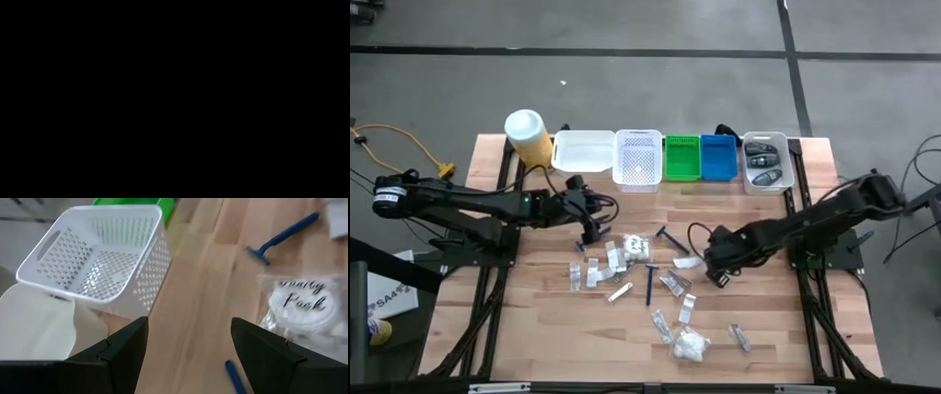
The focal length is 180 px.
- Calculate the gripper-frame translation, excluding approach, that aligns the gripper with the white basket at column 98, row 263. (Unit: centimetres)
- Shift 15.6 centimetres to the left and 0.2 centimetres up.
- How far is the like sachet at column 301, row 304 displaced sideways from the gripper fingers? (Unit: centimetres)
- Estimate: 11.8 centimetres to the right.
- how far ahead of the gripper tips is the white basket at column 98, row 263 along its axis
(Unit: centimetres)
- Still 23.8 centimetres.
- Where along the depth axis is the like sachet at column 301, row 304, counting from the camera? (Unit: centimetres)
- It's roughly 17.6 centimetres from the lens.
